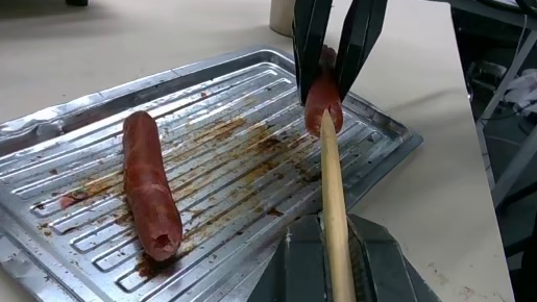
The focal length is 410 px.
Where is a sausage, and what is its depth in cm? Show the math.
Pixel: (159, 225)
Edge pixels: (125, 192), (167, 181)
Span in the image = sqrt((167 - 125)^2 + (192 - 181)^2) = 43 px
Actual span ≈ 1.7 cm
Distance from the camera = focal length * actual span / span in the image = 410 * 1.7 / 43 = 16.2 cm
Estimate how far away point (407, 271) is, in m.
0.073
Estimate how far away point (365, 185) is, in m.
0.217
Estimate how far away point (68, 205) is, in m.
0.171
